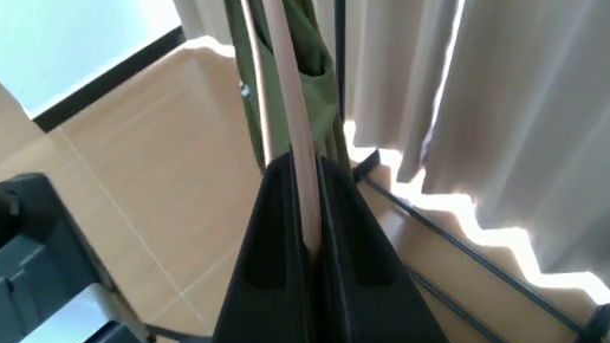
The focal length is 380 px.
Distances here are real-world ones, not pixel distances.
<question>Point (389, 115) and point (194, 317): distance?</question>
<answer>83 cm</answer>
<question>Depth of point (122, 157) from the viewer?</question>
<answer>154 cm</answer>
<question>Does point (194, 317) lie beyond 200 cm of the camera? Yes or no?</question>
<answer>no</answer>
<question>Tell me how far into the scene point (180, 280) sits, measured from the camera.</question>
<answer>121 cm</answer>
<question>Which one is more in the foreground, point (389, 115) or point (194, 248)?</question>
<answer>point (389, 115)</answer>
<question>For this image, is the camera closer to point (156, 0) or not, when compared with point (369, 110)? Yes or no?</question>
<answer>no</answer>
